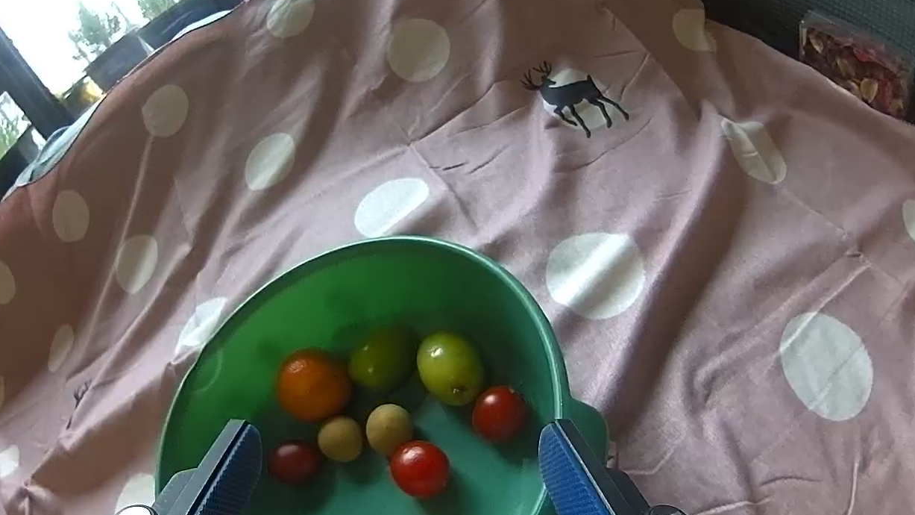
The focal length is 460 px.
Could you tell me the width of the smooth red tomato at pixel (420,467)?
0.030 m
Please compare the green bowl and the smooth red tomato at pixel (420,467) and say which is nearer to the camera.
the smooth red tomato
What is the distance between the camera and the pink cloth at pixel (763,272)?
0.224 m
